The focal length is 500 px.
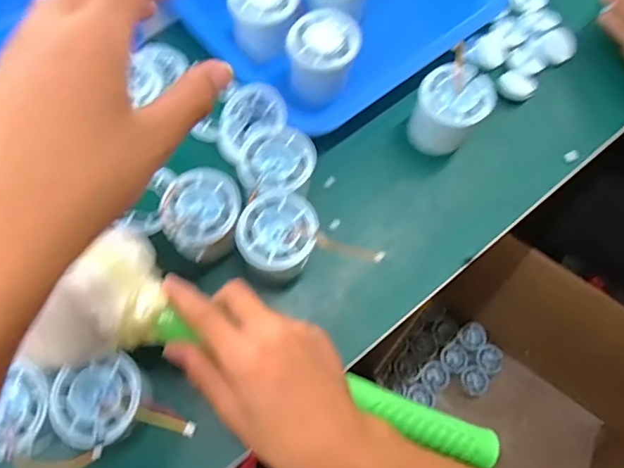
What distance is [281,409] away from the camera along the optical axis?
0.291 metres

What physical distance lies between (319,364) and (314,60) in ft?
0.790

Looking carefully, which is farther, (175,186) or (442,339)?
(442,339)

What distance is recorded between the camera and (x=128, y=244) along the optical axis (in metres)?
0.344

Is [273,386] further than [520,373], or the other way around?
[520,373]

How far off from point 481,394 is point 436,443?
76.0 centimetres

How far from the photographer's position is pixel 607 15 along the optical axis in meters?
0.495

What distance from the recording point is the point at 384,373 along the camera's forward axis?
1.024m

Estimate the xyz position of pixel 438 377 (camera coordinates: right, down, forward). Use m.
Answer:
(0.255, 0.291, 1.045)

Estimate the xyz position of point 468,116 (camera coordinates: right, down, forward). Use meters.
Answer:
(0.122, -0.092, 0.406)

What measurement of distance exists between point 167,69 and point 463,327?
83.8cm

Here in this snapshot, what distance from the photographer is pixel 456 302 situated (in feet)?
3.453

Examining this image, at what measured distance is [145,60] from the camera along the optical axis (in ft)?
1.460

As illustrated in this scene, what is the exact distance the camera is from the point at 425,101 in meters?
0.410

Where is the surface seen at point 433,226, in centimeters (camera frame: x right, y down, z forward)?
(9.8, -0.6, 42.0)

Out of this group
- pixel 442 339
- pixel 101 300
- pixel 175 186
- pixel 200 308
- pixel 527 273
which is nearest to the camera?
pixel 101 300

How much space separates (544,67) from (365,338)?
1.003ft

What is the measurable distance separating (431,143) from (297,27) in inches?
5.95

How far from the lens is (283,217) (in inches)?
14.33

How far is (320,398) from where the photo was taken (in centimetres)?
29.9

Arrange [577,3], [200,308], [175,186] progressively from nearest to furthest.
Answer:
[200,308], [175,186], [577,3]

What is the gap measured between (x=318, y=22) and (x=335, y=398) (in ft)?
0.973

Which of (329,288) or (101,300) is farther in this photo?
(329,288)
